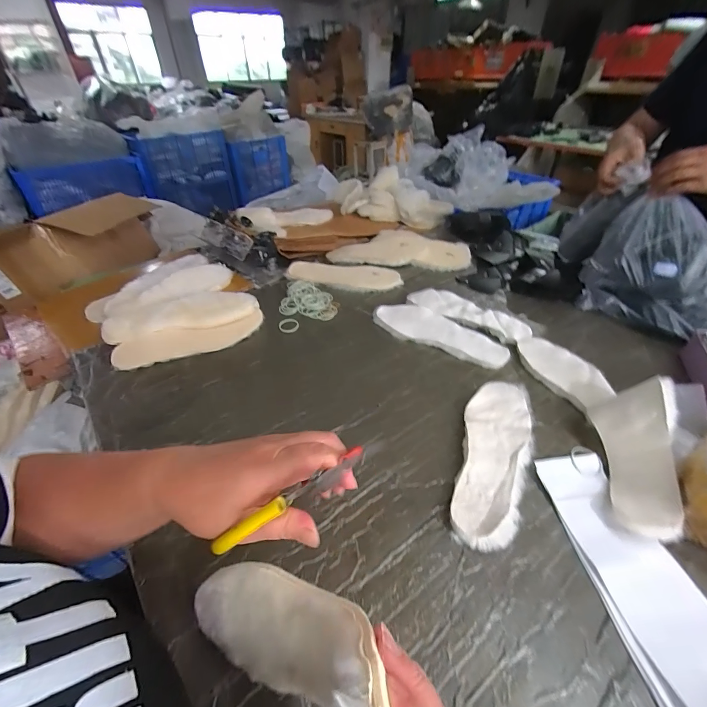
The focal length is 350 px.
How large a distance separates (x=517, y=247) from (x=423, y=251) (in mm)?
297

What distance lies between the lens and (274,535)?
0.783 feet

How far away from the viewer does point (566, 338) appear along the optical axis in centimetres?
71.2

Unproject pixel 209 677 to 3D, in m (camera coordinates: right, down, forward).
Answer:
(-0.127, 0.286, 0.305)

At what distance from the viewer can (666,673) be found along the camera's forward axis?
0.310m

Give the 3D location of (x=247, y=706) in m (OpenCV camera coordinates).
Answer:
(-0.090, 0.300, 0.295)

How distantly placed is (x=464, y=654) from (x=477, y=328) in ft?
1.739

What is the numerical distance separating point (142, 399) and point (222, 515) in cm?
41.2

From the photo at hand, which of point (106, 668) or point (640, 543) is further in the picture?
point (640, 543)

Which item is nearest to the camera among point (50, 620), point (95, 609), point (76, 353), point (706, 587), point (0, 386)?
point (50, 620)

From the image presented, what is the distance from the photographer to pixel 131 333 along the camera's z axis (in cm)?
63.7

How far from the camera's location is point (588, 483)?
1.491ft

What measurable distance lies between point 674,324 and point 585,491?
1.446ft

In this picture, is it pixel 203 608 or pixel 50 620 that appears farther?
pixel 203 608

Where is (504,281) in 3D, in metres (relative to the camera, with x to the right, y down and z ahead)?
(0.380, -0.181, 0.873)

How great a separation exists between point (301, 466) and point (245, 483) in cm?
3.9

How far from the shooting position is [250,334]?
693 millimetres

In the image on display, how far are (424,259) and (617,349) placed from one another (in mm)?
474

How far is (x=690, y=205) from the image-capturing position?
0.665 m

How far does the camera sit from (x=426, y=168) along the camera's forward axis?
1.273m

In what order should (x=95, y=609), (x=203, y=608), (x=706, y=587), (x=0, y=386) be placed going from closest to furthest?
(x=95, y=609) < (x=203, y=608) < (x=706, y=587) < (x=0, y=386)

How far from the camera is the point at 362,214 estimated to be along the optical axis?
1.136 meters

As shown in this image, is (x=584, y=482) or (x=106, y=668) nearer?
(x=106, y=668)
